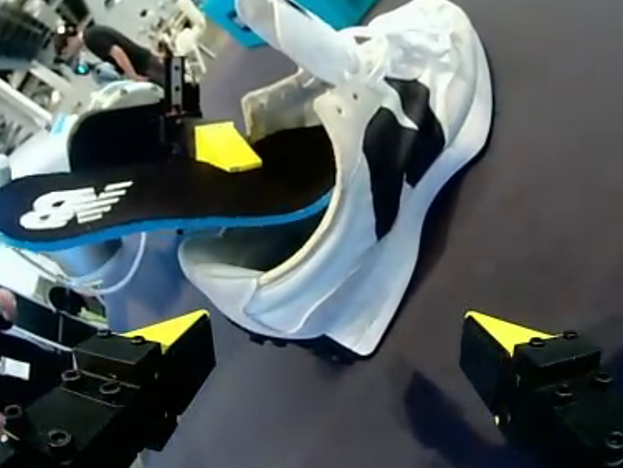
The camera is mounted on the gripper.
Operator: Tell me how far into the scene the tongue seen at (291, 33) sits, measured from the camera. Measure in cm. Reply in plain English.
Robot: The z-distance from the camera to the tongue seen at (291, 33) is 14.5 centimeters.
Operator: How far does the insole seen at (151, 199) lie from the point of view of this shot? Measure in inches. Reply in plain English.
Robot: Seen from the camera, the insole seen at (151, 199) lies at a depth of 5.7 inches.
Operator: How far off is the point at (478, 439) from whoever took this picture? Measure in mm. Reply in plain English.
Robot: The camera is separated from the point at (478, 439) by 148 millimeters.
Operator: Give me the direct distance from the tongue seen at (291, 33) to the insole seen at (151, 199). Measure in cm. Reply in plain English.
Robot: The estimated distance from the insole seen at (151, 199) to the tongue seen at (291, 33) is 10.1 centimeters.
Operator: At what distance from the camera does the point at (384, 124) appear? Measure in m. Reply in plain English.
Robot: The range from the camera to the point at (384, 124) is 0.178 meters.
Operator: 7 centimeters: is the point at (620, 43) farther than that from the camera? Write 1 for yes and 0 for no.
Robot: 1
